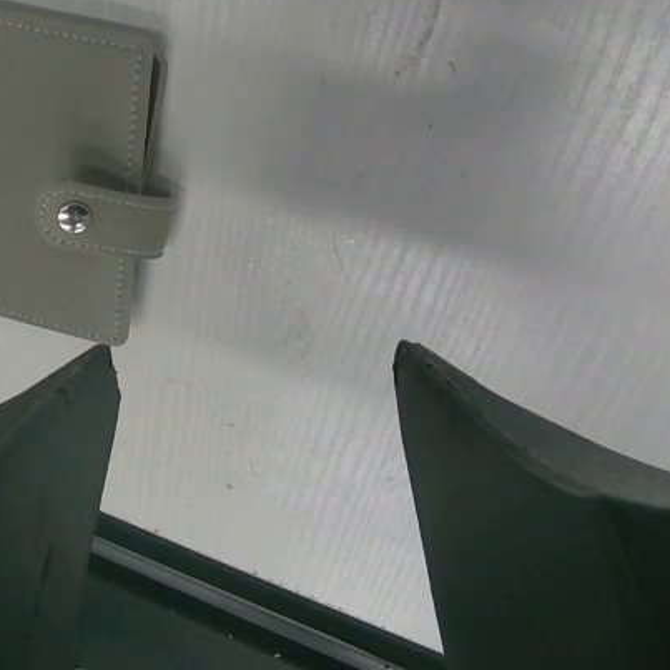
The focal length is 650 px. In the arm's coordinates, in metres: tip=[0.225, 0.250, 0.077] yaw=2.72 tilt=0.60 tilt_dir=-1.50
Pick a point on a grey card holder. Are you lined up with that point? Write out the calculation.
Grey card holder: at (49, 97)
Going straight down, the gripper lands at: (323, 266)
Gap right in the image ~ -0.082 m
Gap up in the image ~ 0.052 m
Image right, in the arm's axes = (cos(yaw), sin(yaw)) = (cos(2.72), sin(2.72)) = (-0.912, 0.409)
Image up, in the arm's axes = (-sin(yaw), cos(yaw)) = (-0.409, -0.912)
Move = gap right * image right + gap up * image up = -0.082 * (-0.912, 0.409) + 0.052 * (-0.409, -0.912) = (0.054, -0.081) m
Target = tip + move = (0.225, 0.250) + (0.054, -0.081) = (0.279, 0.169) m
Distance to move = sqrt(0.054**2 + (-0.081)**2) = 0.097 m
Lined up (within 0.02 m)? 0.097 >= 0.02, so no
